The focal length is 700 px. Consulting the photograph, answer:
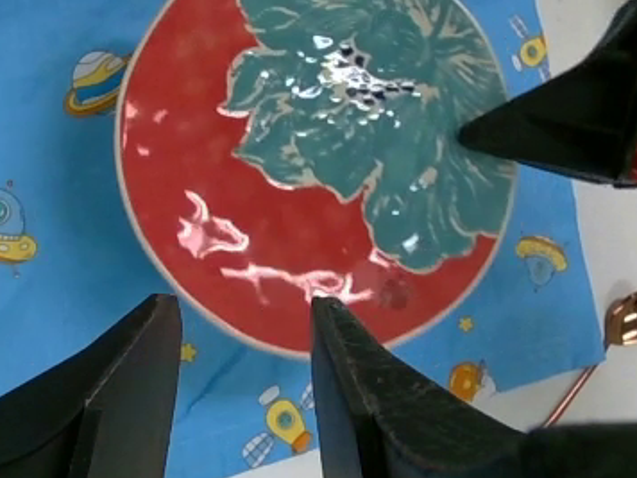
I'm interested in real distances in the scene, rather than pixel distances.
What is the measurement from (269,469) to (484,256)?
0.18m

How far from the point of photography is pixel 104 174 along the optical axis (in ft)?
1.29

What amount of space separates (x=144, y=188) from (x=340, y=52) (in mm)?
125

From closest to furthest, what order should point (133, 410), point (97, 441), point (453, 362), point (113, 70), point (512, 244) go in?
point (97, 441)
point (133, 410)
point (113, 70)
point (453, 362)
point (512, 244)

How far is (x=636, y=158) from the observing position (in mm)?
353

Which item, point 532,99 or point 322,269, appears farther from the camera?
point 532,99

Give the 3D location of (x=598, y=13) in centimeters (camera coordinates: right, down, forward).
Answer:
(24.7, -20.0, 63.2)

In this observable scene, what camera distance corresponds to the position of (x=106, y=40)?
1.324ft

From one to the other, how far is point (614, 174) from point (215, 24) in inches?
8.39

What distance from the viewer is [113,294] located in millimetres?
390

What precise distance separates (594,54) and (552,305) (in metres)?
0.25

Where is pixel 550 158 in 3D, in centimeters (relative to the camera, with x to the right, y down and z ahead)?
(12.1, -4.2, 37.4)

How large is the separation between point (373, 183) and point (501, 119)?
0.08 metres

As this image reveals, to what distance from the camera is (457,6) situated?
0.39m

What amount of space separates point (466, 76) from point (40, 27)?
0.24 metres

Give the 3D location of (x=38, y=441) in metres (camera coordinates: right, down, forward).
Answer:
(-0.029, 0.021, 0.070)

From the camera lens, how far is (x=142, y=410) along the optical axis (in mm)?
107

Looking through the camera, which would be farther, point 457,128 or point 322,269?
point 457,128

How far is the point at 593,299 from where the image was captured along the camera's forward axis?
589 mm

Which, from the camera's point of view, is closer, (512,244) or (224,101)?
(224,101)

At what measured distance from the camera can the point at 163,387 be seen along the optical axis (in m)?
0.13

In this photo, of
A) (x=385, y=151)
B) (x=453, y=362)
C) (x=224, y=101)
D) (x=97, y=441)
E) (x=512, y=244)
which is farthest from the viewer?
(x=512, y=244)

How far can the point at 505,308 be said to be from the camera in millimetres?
540
